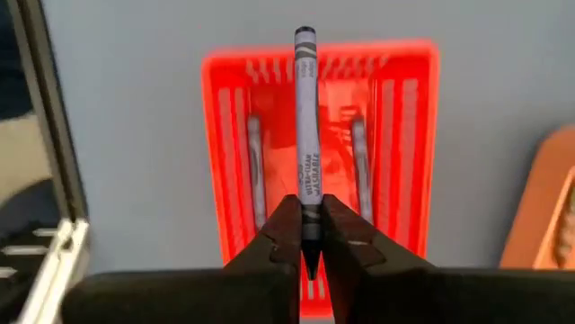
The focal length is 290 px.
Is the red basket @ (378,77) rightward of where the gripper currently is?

Yes.

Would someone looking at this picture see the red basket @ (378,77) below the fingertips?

No.

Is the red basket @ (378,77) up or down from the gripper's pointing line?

Up.

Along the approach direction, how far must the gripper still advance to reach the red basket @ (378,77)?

3.7 in.

